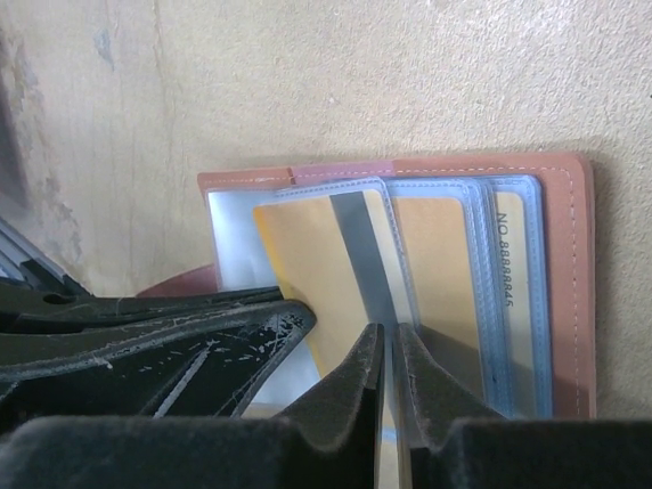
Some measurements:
Along the gripper's pointing direction, would the gold credit card located at (301,251) lie beyond a 70 mm advance? (yes/no)
No
For this image, determine the depth of the tan-brown card holder located at (576,285).
Approx. 118 mm
The gold credit card located at (301,251), left or right of the fingertips, and how much?
Left: 30 mm
Gripper needs to go left or right to reach the tan-brown card holder located at (576,285)?
Right
